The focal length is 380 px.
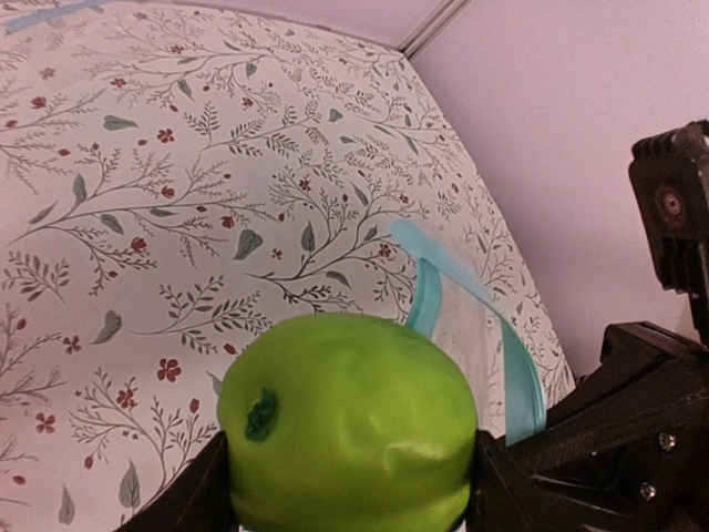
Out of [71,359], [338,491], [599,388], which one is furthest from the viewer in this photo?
[71,359]

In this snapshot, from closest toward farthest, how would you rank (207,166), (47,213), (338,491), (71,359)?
1. (338,491)
2. (71,359)
3. (47,213)
4. (207,166)

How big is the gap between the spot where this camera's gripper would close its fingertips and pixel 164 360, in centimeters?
18.3

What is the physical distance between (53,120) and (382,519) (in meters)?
0.351

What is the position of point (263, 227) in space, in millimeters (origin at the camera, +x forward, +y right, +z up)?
(318, -76, 29)

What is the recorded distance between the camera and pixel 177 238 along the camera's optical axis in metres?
0.268

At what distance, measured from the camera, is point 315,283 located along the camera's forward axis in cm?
32.5

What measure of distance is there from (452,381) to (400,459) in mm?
25

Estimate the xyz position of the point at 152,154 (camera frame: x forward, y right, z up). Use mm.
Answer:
(281, -168, 90)

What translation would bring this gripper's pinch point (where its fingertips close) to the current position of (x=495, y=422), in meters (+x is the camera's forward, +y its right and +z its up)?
(0.288, 0.164, -0.132)

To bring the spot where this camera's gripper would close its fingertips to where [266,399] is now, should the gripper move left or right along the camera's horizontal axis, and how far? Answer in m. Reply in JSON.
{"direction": "left", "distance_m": 0.019}

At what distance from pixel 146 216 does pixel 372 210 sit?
23.4 cm

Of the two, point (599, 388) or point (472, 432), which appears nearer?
point (472, 432)

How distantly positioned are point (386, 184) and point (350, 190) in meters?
0.061

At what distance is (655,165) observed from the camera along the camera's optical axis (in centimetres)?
9.1

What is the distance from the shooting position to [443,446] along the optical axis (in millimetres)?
74

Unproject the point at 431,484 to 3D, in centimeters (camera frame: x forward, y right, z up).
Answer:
(7.0, 1.7, -4.8)

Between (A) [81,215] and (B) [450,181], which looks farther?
(B) [450,181]

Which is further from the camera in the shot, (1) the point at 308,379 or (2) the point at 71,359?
(2) the point at 71,359

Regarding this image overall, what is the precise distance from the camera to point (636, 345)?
0.374ft

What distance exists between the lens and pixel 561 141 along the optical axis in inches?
21.23

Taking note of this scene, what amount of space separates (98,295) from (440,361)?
0.231 meters

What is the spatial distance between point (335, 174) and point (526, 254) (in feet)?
1.330

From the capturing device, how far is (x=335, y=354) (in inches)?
3.14

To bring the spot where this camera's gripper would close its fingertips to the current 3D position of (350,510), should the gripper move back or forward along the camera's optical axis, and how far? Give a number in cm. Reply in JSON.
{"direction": "back", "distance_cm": 2.9}

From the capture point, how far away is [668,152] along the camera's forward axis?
3.25 inches

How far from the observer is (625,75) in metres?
0.433
